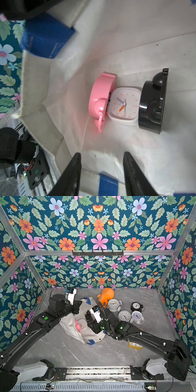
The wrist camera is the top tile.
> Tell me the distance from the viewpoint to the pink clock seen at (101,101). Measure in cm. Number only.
24.1
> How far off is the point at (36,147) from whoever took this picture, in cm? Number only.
38.9
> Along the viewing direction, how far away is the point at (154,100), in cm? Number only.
19.6
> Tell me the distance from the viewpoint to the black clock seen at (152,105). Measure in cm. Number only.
19.3
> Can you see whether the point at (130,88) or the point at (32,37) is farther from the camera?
point at (130,88)
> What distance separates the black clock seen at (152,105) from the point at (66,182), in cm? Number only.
17.5
